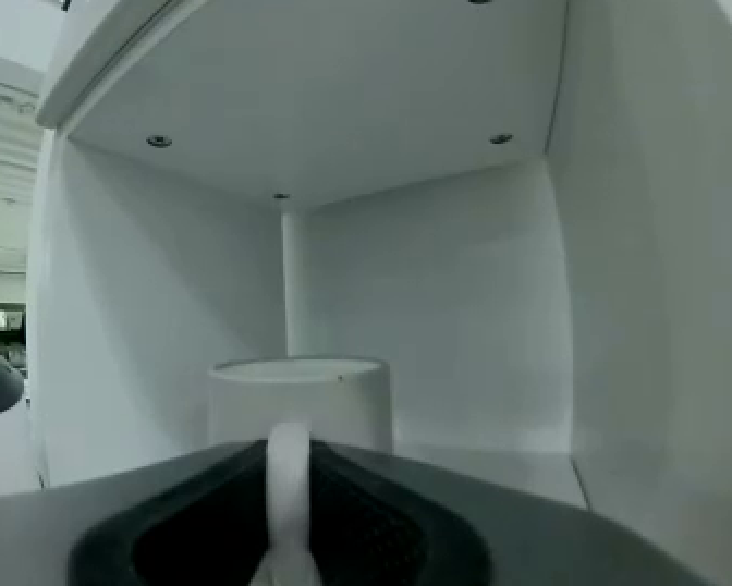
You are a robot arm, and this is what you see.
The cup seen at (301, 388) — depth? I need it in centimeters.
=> 12.5cm
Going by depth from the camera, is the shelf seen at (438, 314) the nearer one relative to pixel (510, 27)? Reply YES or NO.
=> NO
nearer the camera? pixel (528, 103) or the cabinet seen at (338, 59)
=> the cabinet seen at (338, 59)
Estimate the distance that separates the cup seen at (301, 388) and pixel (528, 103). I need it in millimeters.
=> 197mm
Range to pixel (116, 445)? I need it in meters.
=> 0.154m
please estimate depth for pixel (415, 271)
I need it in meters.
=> 0.292m
